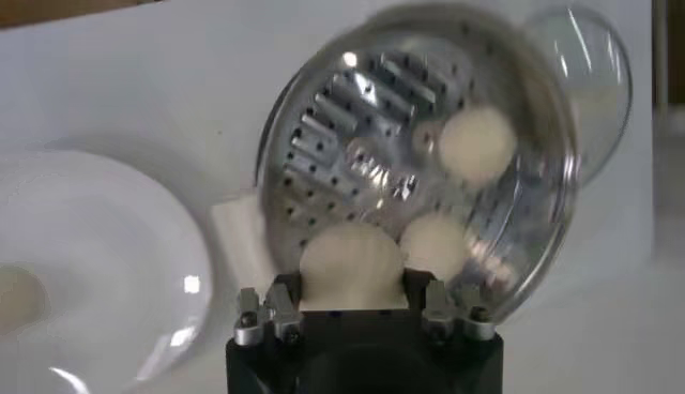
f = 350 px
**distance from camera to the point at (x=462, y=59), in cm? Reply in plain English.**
The point at (x=462, y=59) sits about 35.3 centimeters away.

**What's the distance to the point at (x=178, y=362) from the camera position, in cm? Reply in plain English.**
It's roughly 49.8 centimeters from the lens.

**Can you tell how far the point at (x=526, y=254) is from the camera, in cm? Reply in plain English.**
35.7 centimeters, roughly.

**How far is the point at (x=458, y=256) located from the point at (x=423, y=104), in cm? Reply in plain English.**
It's about 15.7 centimeters.

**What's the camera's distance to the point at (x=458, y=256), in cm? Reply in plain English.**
35.1 centimeters or so.

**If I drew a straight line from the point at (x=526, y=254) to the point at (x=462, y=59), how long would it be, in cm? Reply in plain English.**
About 20.7 centimeters apart.

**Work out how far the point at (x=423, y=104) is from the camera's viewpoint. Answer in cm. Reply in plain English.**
Maybe 35.8 centimeters.

